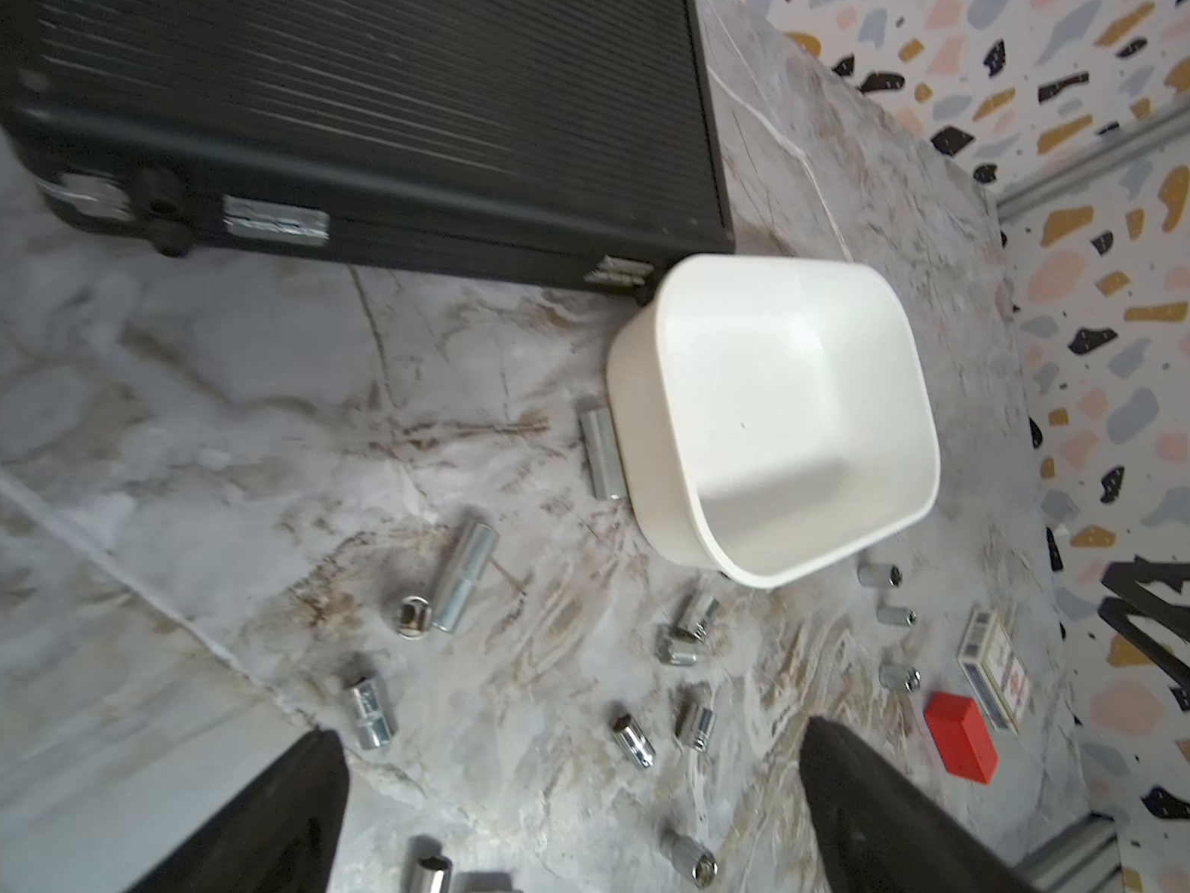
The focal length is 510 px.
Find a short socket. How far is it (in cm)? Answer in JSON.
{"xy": [631, 739], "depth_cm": 26.4}
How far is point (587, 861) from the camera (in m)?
0.255
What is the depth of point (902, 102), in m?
0.562
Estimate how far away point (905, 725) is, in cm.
40.6
